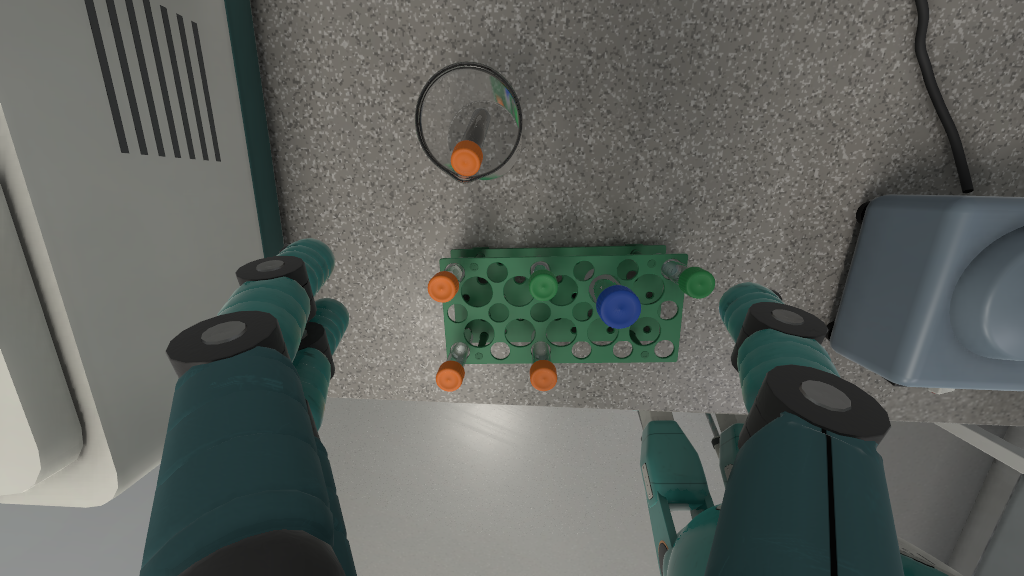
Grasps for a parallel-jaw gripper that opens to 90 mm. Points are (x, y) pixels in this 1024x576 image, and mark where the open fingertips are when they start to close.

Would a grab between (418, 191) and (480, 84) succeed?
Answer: No

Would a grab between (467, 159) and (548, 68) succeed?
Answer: No

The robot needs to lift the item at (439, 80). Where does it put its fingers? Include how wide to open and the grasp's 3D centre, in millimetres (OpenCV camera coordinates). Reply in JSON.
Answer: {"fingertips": [[430, 171], [520, 83]], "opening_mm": 90, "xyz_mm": [-28, -116, 265]}

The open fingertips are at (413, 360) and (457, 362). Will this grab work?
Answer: No

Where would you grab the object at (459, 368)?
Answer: [[432, 351], [479, 369]]

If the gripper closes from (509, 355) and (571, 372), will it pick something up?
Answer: Yes

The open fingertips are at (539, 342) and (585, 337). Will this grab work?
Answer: No

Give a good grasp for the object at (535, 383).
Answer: [[517, 361], [567, 357]]

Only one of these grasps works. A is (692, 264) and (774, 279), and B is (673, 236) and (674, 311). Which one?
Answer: B

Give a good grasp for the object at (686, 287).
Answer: [[665, 297], [697, 250]]

